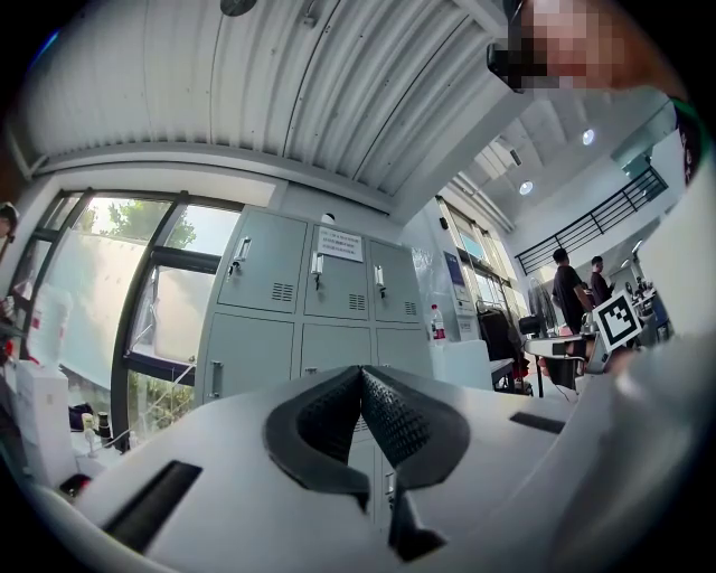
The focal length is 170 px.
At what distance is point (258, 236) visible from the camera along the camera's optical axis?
1.982 ft

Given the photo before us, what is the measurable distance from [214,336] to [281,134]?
1646 mm

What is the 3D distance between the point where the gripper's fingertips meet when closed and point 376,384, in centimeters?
2.1

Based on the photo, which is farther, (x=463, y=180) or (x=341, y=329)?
(x=463, y=180)

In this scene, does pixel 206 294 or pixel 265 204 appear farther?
pixel 265 204

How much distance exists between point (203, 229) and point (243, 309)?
4.508ft

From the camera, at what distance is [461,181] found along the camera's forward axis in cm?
361.1

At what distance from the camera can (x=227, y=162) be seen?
108.1 centimetres

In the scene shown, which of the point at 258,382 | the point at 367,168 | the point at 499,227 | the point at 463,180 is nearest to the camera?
the point at 258,382

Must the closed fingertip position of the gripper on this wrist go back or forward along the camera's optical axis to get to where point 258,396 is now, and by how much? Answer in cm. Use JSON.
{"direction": "back", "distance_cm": 4.7}

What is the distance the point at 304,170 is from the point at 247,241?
1195 mm

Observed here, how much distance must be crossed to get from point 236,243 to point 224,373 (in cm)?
45.3

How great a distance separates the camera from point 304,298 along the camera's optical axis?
0.599m

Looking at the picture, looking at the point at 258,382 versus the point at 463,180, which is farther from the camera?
the point at 463,180

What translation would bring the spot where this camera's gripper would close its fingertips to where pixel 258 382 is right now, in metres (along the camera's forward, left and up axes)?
(0.317, 0.301, -0.238)

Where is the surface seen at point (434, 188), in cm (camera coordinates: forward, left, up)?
(142.3, -75.4, 93.8)

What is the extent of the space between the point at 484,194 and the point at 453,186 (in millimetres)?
1230

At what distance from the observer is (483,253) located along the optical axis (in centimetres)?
393.2

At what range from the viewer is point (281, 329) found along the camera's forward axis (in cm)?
52.1

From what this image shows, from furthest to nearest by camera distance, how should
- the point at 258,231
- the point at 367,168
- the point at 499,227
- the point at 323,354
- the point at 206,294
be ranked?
the point at 499,227
the point at 367,168
the point at 206,294
the point at 258,231
the point at 323,354

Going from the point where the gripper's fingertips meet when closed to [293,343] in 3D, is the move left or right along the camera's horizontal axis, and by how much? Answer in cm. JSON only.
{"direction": "left", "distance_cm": 21.4}

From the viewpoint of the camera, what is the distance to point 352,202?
167.0 centimetres

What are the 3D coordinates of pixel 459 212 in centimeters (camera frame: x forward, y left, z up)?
(422.1, -295.6, 211.6)

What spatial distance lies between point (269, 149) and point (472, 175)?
4863mm

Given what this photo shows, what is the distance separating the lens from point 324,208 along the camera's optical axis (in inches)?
57.41

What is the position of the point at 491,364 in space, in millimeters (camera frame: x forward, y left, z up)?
(1153, -1164, -682)

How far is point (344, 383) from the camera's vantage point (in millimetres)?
90
